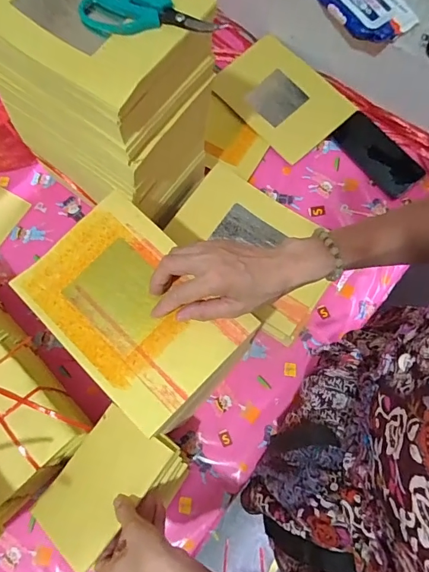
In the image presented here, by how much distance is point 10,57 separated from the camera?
444mm

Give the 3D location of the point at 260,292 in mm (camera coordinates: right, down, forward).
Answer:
(44, 6, 398)

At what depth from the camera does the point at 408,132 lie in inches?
28.56

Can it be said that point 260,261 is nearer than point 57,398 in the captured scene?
Yes

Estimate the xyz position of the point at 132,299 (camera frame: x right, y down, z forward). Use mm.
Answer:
(-89, 15, 443)

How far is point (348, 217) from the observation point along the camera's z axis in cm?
70.4

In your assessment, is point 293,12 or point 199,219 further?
point 293,12

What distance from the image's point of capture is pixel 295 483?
44.2 centimetres

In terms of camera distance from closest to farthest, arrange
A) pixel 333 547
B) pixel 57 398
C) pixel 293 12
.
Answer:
1. pixel 333 547
2. pixel 57 398
3. pixel 293 12

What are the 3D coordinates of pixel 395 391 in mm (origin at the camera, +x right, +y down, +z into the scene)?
(128, 74, 292)

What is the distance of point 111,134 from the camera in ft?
1.46

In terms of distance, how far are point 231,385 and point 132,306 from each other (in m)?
0.26

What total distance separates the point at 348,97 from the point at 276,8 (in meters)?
0.20

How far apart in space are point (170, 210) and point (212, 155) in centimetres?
15.4

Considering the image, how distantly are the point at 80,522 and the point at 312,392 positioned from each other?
313 millimetres

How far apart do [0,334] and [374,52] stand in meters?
0.70

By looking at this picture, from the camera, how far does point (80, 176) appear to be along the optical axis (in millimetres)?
609

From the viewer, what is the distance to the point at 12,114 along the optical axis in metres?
0.57

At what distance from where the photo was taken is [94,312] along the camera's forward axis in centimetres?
44.3

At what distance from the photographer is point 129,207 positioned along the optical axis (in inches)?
18.59

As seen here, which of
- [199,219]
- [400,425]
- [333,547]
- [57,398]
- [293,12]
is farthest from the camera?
[293,12]

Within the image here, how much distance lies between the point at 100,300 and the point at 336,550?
34.1cm

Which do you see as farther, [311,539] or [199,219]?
[199,219]
